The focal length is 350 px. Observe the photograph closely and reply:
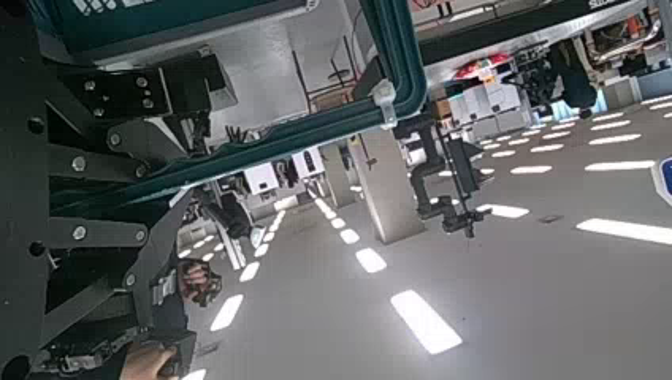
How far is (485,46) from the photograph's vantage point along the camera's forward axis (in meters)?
1.424

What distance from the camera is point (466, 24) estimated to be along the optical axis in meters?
1.479

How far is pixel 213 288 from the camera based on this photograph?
41.76 inches

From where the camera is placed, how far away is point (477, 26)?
142.2cm

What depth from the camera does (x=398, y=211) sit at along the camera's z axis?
548.9cm

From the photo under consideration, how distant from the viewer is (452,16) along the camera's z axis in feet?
4.697

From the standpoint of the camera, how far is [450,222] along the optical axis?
1.799m
